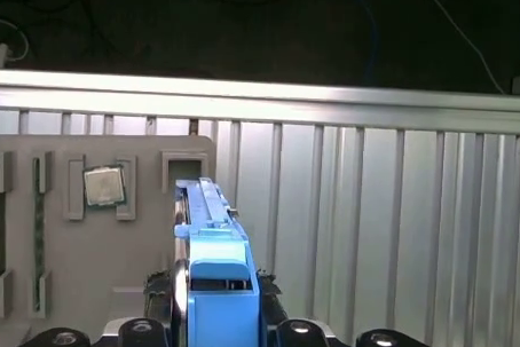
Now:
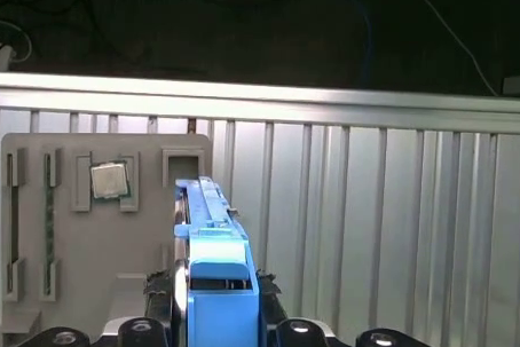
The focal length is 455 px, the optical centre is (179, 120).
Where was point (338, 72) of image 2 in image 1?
[343, 72]
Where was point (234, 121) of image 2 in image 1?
[239, 122]
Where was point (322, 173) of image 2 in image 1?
[334, 178]
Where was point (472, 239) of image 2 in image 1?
[496, 250]
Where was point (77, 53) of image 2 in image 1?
[74, 51]
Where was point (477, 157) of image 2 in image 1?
[501, 161]
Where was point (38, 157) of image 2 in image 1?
[27, 161]
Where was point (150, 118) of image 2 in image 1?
[149, 118]
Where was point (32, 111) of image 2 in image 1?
[21, 111]
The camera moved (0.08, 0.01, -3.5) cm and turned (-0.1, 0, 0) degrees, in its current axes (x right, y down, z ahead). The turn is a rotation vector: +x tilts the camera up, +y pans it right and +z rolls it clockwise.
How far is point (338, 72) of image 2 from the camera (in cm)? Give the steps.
Match in image 1: (343, 72)
Lens distortion: small
With the camera's turn undone = (343, 72) rotated by (0.1, 0, 0) degrees = (343, 71)
Parallax in x = 343 - 338 = 5 px, too small to triangulate
Depth by eye ≈ 127.3 cm
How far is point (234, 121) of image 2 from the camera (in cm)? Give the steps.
Match in image 1: (239, 122)
Lens distortion: small
With the camera's turn undone = (239, 122) rotated by (0.1, 0, 0) degrees = (239, 121)
Parallax in x = 239 - 234 = 5 px, too small to triangulate
Depth by eye ≈ 45.9 cm
